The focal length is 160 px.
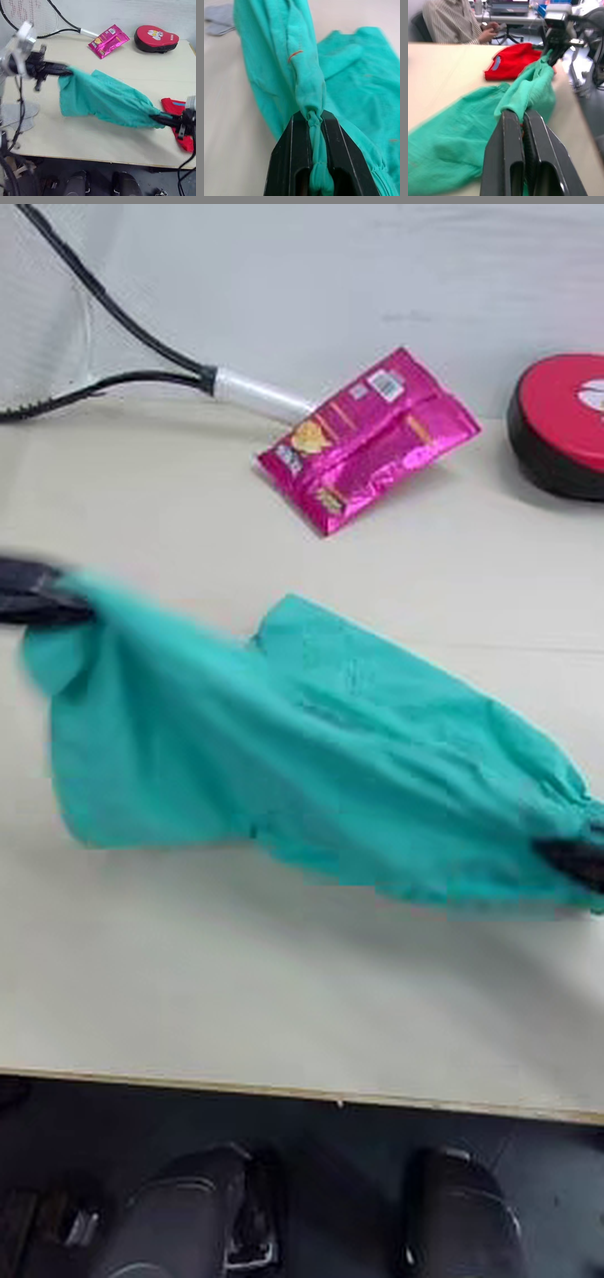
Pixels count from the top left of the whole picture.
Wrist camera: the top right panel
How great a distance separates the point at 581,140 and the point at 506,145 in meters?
0.330

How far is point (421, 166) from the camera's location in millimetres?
261

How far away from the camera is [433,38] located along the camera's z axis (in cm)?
88.2

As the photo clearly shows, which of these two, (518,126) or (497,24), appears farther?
(497,24)

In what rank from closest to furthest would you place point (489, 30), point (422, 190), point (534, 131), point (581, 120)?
1. point (534, 131)
2. point (422, 190)
3. point (581, 120)
4. point (489, 30)

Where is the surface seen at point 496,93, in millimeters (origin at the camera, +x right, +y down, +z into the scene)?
(-27, -12, 442)

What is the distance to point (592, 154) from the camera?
0.318 m

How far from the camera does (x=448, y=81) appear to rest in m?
0.538

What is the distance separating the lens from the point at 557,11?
0.317 m

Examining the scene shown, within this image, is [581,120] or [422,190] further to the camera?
[581,120]

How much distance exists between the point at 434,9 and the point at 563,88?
0.806m

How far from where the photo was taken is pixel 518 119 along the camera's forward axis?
0.266ft

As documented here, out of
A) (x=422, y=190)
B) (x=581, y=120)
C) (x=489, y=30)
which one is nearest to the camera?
(x=422, y=190)

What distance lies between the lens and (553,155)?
0.200ft

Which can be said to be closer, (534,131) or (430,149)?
(534,131)

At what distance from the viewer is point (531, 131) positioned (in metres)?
0.071

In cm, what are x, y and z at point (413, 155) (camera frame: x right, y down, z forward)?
(-16.6, 10.2, 28.0)

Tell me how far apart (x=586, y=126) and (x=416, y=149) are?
36.2cm

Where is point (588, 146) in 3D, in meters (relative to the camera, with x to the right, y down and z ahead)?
(0.170, 0.099, 0.333)

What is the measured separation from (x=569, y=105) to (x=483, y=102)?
221 mm

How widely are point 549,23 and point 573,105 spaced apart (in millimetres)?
211

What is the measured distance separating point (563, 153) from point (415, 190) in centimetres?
28.1

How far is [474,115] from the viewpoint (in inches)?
14.44
